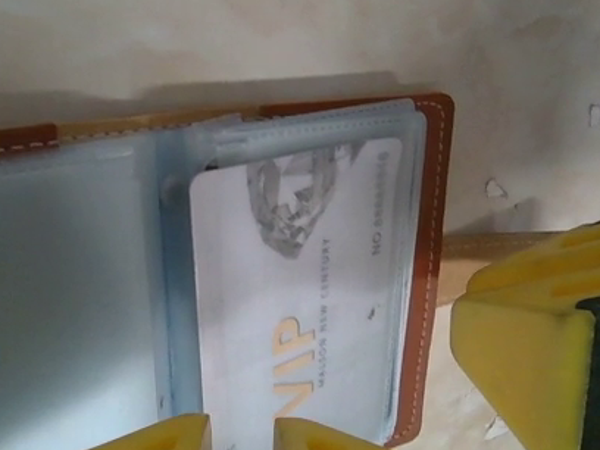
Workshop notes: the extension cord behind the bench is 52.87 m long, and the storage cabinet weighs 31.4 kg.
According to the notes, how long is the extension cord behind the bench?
The extension cord behind the bench is 52.87 m long.
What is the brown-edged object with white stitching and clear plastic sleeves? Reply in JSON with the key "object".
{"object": "card holder"}
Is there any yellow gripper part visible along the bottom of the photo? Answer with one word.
Yes
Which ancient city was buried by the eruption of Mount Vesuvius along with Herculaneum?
Pompeii was buried along with Herculaneum when Mount Vesuvius erupted in AD 79.
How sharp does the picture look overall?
The picture looks somewhat soft and slightly blurry, with fine details hard to make out.
How much distance lies between the point at (463, 386) and the whitish credit card at (294, 287), point to point?
That's roughly 105 mm.
The whitish credit card at (294, 287) is how far from the camera?
That's 124 mm.
